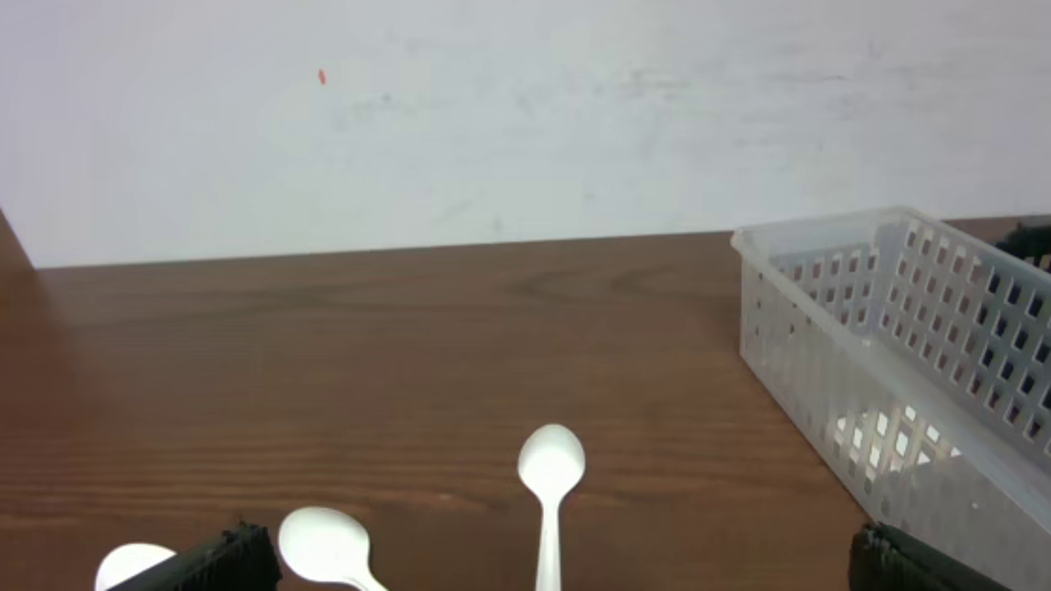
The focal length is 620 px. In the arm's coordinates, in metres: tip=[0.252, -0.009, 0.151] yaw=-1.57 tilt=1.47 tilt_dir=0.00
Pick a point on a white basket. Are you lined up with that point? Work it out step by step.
White basket: at (968, 395)
Spot straight below the gripper: below the picture
Offset right in the picture ≈ 0.232 m
Offset up in the picture ≈ 0.217 m
Picture right, in the arm's axes = (cos(yaw), sin(yaw)) = (cos(-1.57), sin(-1.57)) = (0.001, -1.000)
Picture up, in the arm's axes = (-sin(yaw), cos(yaw)) = (1.000, 0.001)
Move = offset right × picture right + offset up × picture up = 0.232 × (0.001, -1.000) + 0.217 × (1.000, 0.001) = (0.217, -0.232) m
Target = tip + move = (0.252, -0.009) + (0.217, -0.232) = (0.469, -0.241) m
Length of the move = √(0.217² + (-0.232)²) = 0.318 m
Lined up (within 0.02 m)? 0.318 ≥ 0.02, so no
